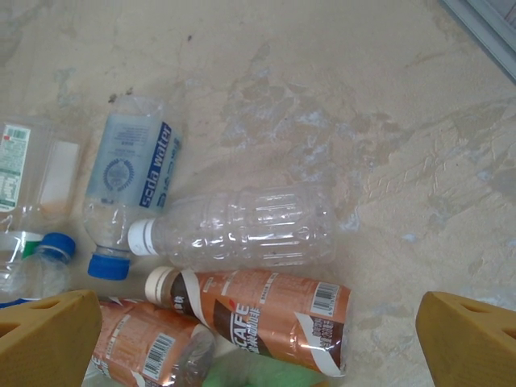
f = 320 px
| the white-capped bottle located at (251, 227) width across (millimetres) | 56 |
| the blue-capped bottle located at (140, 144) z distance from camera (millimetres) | 268 |
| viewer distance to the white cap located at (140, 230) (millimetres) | 257 |
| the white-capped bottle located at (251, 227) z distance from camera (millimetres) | 221 |
